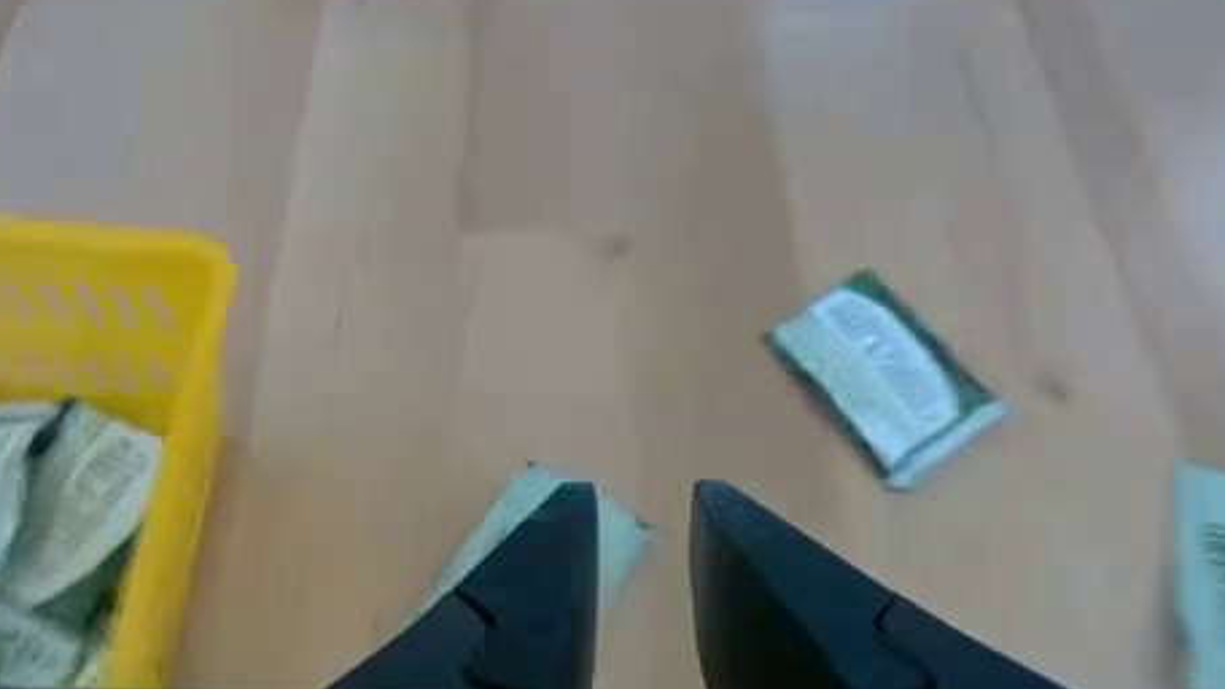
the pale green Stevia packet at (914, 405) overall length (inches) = 2
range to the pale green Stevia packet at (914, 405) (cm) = 22
